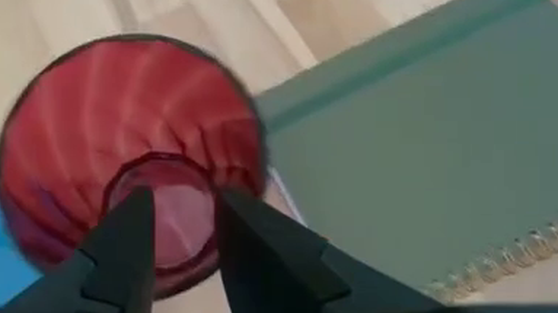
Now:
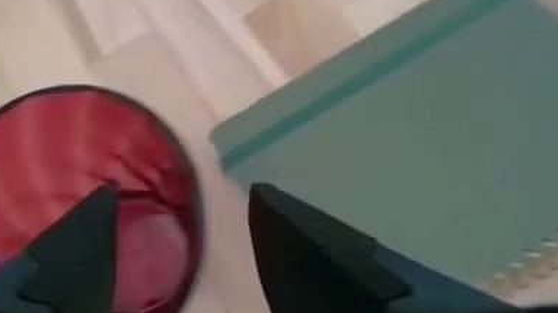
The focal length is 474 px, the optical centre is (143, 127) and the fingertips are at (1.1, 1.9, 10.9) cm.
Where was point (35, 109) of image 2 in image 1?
[104, 55]
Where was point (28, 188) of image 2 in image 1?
[82, 138]
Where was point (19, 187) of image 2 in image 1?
[76, 135]
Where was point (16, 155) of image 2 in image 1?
[79, 100]
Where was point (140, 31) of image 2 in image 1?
[177, 4]
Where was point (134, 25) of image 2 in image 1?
out of view
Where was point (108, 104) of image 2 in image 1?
[174, 55]
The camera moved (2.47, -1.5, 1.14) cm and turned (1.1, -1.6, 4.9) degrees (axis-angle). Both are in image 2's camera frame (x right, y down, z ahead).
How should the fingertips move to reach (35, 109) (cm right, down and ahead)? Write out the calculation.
In image 1: (104, 55)
Lens distortion: small
Without the rotation = (104, 55) rotated by (-1.1, 1.6, -4.9) degrees = (112, 67)
Parallax in x = 112 − 35 = 77 px
Pixels from centre = 112 − 143 = -31 px
Depth = (focal length × move right − pixels from centre × move ahead) / parallax = (474 × 2.47 − (-31) × 1.14) / 77 = (1170.78 − (-35.34)) / 77 = 1206.12 / 77 = 15.7 cm
Right of the camera = (x − centre x) × depth / focal length = (35 − 143) × 15.7 / 474 = -3.6 cm
Down from the camera = (y − centre y) × depth / focal length = (109 − 127) × 15.7 / 474 = -0.6 cm
Offset = (right, down, depth) − fingertips = (-3.6, -0.6, 15.7) − (1.1, 1.9, 10.9) = (-4.7, -2.5, 4.8) cm
Between the fingers? no
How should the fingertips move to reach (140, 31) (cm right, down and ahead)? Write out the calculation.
In image 1: (177, 4)
Lens distortion: small
Without the rotation = (177, 4) rotated by (-1.1, 1.6, -4.9) degrees = (180, 10)
Parallax in x = 180 − 140 = 40 px
Pixels from centre = 180 − 143 = 37 px
Depth = (focal length × move right − pixels from centre × move ahead) / parallax = (474 × 2.47 − 37 × 1.14) / 40 = (1170.78 − 42.18) / 40 = 1128.6 / 40 = 28.2 cm
Right of the camera = (x − centre x) × depth / focal length = (140 − 143) × 28.2 / 474 = -0.2 cm
Down from the camera = (y − centre y) × depth / focal length = (31 − 127) × 28.2 / 474 = -5.7 cm
Offset = (right, down, depth) − fingertips = (-0.2, -5.7, 28.2) − (1.1, 1.9, 10.9) = (-1.3, -7.6, 17.3) cm
Between the fingers? no
